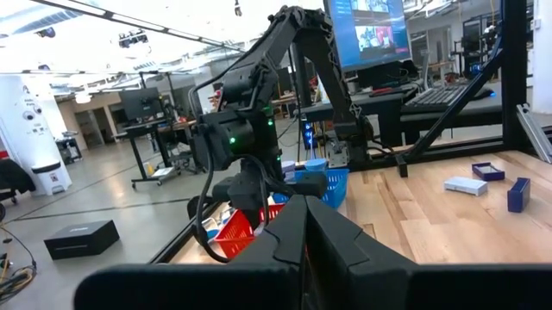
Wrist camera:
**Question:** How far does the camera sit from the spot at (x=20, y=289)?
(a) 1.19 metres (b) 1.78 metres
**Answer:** b

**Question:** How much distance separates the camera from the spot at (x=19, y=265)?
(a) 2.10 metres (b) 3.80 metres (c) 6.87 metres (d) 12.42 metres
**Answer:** a

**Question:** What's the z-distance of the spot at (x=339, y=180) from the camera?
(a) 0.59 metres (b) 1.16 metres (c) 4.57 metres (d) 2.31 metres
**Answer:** a

